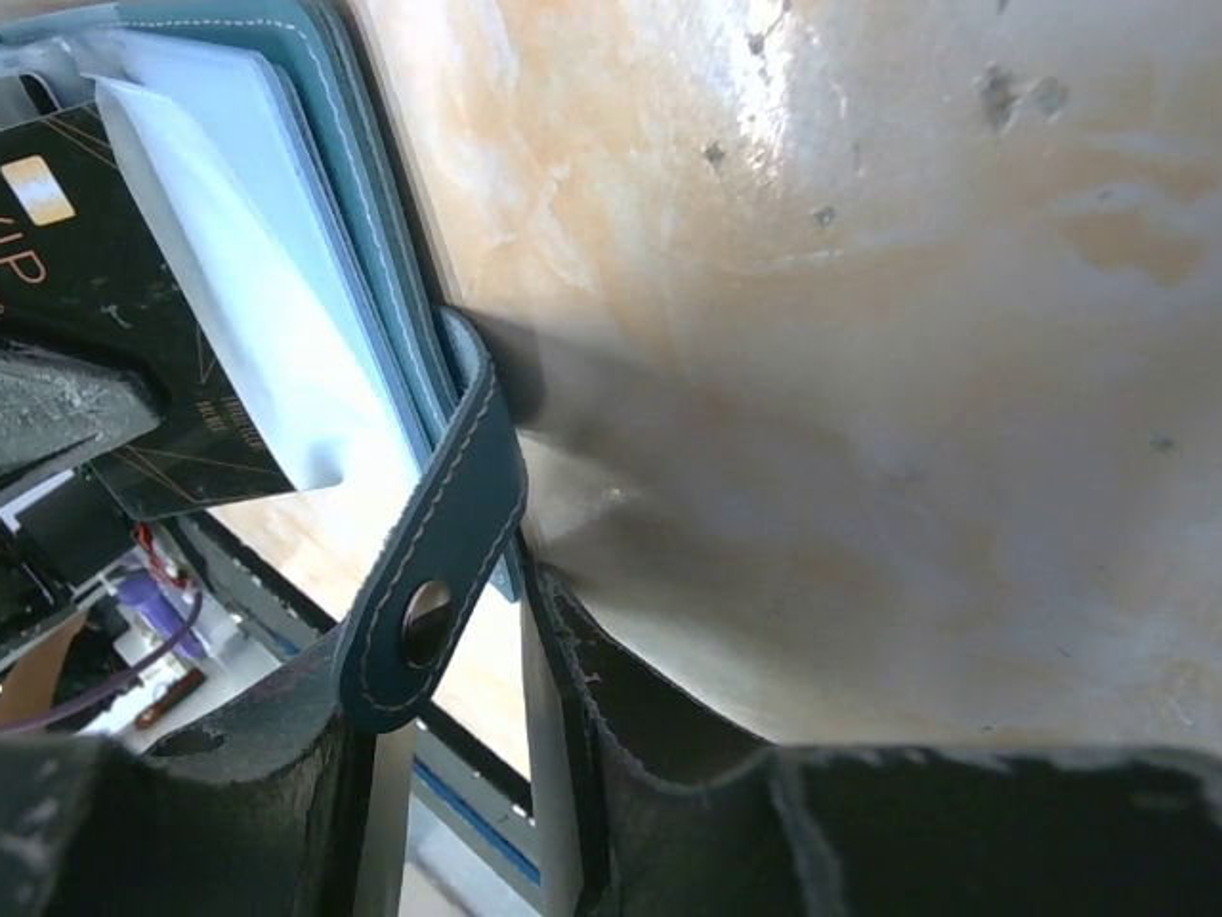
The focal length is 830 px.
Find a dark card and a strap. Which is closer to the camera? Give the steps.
Dark card: at (18, 201), depth ~ 14.8 cm
Strap: at (466, 501), depth ~ 10.5 cm
Comparison: 10.5 < 14.8
Closer to the camera: strap
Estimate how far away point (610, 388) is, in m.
0.100
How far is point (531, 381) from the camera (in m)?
0.112
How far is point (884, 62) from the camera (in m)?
0.054
